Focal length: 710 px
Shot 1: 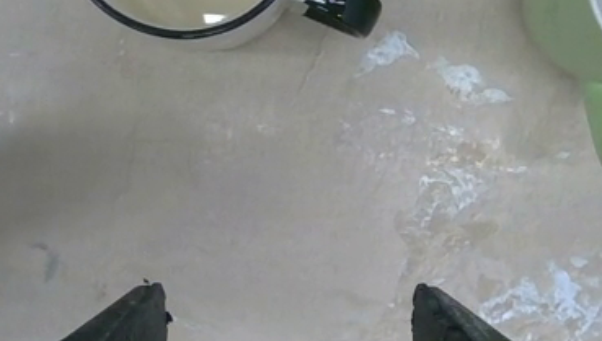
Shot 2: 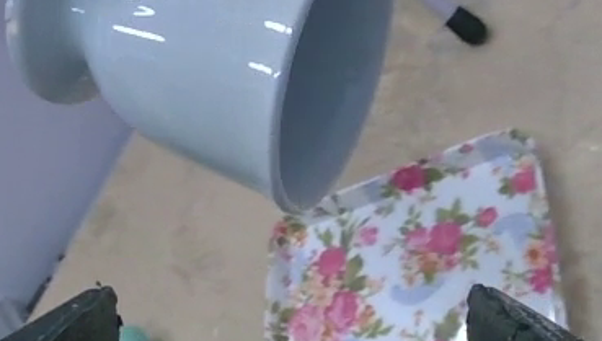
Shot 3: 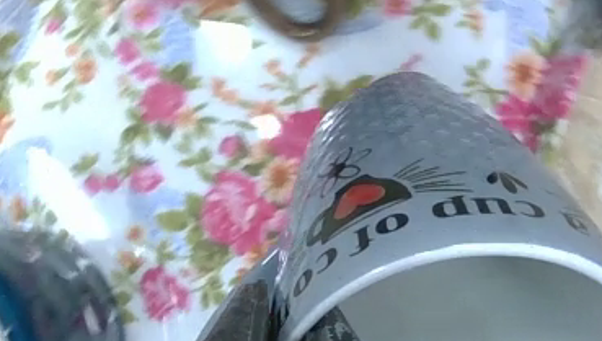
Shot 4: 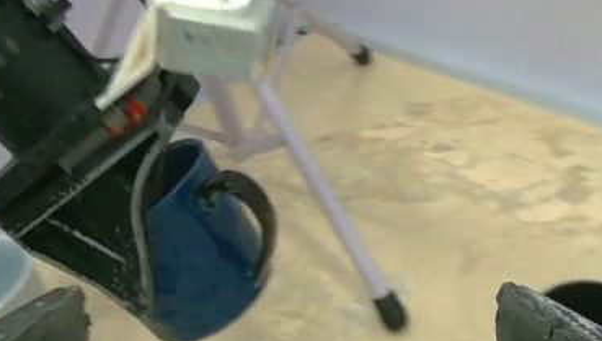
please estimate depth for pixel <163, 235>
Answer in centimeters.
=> 34.5cm
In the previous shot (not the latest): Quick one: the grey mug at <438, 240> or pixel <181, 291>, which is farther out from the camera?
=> pixel <181, 291>
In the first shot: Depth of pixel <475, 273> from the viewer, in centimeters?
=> 34.1cm
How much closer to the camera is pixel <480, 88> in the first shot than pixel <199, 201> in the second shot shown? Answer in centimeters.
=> 31.2cm
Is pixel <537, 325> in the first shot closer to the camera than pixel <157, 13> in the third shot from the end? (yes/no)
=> no
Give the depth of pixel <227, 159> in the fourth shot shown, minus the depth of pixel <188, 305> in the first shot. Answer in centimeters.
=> 35.7cm
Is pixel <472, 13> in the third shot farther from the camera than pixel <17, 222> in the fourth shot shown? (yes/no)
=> no
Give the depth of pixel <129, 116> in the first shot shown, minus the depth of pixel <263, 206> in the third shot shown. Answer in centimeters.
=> 7.1cm
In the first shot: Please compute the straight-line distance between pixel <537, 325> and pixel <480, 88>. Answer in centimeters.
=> 11.9cm
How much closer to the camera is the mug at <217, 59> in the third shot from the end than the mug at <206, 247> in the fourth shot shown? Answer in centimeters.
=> 18.0cm
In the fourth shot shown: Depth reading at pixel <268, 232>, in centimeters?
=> 37.3cm
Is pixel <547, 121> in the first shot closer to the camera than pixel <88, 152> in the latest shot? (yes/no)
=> no
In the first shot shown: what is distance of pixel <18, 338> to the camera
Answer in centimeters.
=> 34.3cm
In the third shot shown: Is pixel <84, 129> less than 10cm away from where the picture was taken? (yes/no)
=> no
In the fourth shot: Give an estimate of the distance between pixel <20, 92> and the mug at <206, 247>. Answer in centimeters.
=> 11.8cm
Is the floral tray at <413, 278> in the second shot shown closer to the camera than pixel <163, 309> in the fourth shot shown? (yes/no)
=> no
